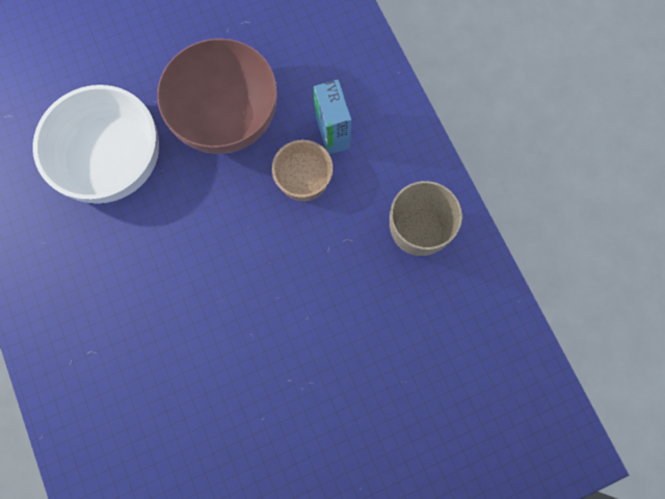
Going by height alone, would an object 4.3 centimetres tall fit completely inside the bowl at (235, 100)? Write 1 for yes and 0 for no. 1
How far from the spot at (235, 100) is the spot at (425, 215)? 27.9 centimetres
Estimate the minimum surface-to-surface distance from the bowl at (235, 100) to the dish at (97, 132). 1.5 centimetres
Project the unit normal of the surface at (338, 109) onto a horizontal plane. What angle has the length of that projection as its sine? 0°
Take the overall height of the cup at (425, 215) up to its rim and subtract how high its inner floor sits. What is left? 6.6 centimetres
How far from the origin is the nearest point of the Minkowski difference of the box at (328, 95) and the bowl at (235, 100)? 4.4 centimetres
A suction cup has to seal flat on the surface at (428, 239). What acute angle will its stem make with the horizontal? 90°
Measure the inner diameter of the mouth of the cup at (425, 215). 7.3 centimetres
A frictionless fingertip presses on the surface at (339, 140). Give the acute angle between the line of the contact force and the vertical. 90°
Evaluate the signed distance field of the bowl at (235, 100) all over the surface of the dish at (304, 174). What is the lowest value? 2.7 centimetres
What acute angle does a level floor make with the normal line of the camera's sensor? 76°
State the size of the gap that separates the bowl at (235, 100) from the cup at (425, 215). 17.2 centimetres
